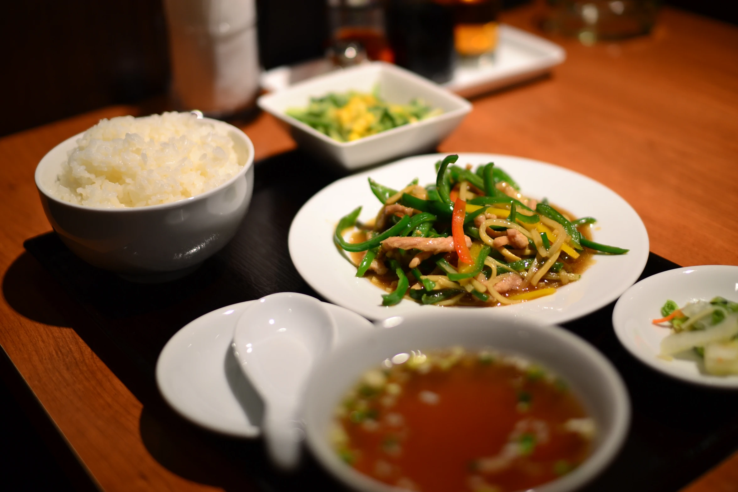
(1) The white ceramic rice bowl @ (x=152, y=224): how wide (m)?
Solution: 0.11 m.
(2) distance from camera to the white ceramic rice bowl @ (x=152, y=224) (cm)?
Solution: 51 cm.
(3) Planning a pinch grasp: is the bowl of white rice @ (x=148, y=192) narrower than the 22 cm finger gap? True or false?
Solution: True.
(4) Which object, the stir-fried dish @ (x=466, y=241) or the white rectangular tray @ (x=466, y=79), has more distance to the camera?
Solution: The white rectangular tray.
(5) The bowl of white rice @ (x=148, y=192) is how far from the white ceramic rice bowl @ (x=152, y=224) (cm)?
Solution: 2 cm.
